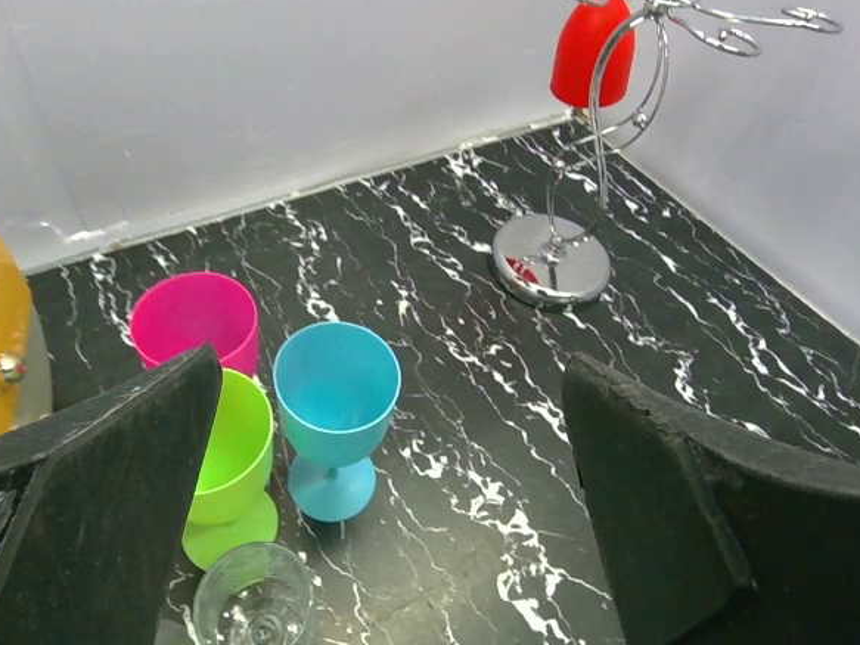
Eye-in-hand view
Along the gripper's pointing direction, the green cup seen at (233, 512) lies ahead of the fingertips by 1.8 inches.
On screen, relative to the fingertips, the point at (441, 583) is lower.
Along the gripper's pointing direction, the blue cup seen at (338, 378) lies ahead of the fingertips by 5.7 inches.
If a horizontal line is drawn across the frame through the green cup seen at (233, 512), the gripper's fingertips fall above it.
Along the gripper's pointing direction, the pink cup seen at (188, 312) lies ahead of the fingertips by 7.1 inches.
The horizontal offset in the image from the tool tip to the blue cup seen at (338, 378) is 1.6 inches to the left.
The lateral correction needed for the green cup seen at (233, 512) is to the left.
